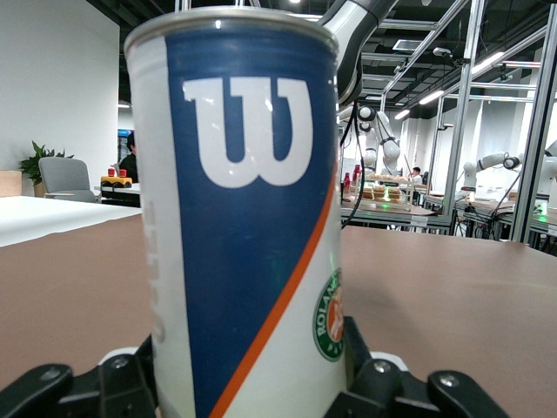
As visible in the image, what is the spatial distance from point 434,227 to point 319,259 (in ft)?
5.809

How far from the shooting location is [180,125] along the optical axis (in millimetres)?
88

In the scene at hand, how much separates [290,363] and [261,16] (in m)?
0.094

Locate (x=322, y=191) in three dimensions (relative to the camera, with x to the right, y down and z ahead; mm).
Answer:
(12, -6, 100)

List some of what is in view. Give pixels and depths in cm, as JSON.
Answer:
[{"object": "can", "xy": [248, 210], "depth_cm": 8.9}]

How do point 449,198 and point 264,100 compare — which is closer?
point 264,100

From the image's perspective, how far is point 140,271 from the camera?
1.712ft

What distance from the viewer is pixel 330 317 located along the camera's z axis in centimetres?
10.5

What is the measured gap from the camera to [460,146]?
5.554ft

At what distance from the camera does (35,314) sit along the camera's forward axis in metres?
0.360

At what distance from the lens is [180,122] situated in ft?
0.289

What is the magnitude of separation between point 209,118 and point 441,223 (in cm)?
180.5

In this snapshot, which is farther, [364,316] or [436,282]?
[436,282]

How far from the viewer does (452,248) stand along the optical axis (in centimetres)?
88.6

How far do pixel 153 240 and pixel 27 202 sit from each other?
1296 mm

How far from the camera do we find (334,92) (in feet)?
0.340

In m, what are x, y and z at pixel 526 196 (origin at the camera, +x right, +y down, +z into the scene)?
(0.751, -0.050, 1.024)

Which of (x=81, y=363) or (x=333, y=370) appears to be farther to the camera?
(x=81, y=363)
